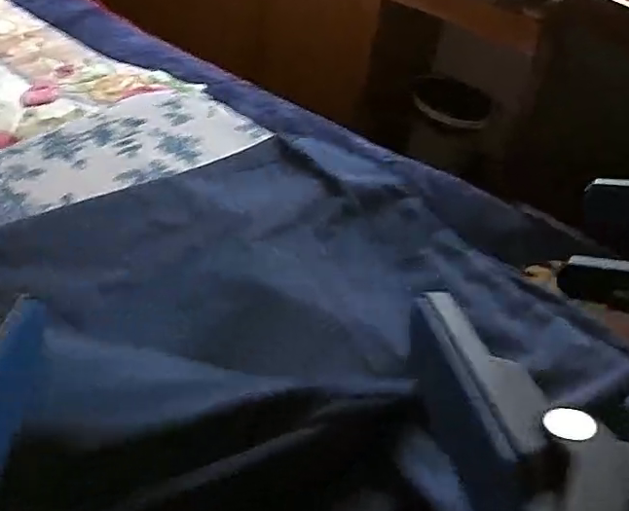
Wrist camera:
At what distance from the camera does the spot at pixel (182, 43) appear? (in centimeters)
The camera is 168.9 centimeters from the spot at pixel (182, 43).
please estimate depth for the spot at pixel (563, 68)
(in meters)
Approximately 0.733 meters.
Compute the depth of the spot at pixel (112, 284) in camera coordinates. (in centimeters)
Estimated at 30.4 centimeters.
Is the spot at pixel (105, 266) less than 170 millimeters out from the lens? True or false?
False.
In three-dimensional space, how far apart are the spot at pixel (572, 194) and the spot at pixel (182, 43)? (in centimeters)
~127.6 centimeters
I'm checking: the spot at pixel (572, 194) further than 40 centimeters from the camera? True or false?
True.
